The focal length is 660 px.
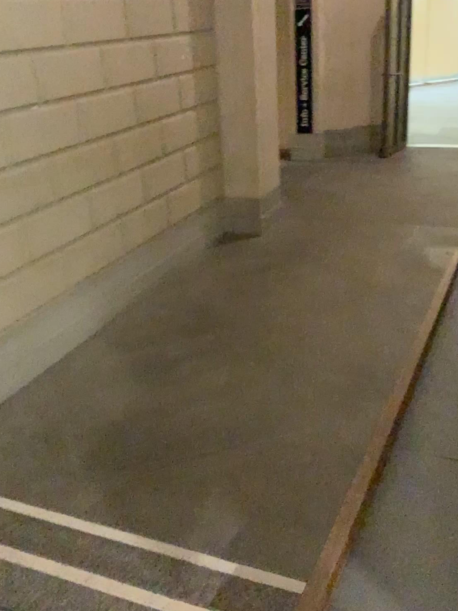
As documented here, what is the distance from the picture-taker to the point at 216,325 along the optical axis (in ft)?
14.3

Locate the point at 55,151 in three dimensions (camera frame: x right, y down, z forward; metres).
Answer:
(-1.00, -0.88, 3.77)

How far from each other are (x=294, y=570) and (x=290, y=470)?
593 millimetres

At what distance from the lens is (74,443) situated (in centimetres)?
325

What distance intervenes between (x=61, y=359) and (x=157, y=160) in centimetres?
173

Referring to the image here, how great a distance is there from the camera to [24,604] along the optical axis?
2027 mm

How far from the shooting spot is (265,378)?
3.71m

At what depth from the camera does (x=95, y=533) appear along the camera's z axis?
2.52 m

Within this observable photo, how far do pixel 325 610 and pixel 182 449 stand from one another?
1438mm

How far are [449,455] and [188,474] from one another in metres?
1.12

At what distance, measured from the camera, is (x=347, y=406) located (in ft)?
11.2

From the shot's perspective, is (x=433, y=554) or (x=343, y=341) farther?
(x=343, y=341)

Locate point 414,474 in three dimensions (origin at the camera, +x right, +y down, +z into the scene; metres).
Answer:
(0.67, 0.61, 2.41)

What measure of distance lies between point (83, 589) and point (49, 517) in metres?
0.58

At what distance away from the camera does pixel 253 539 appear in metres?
2.58

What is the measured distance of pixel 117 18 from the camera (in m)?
4.18

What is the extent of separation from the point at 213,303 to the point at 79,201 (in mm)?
1187

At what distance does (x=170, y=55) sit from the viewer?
489 cm

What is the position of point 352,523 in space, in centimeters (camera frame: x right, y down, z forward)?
(39, 68, 211)
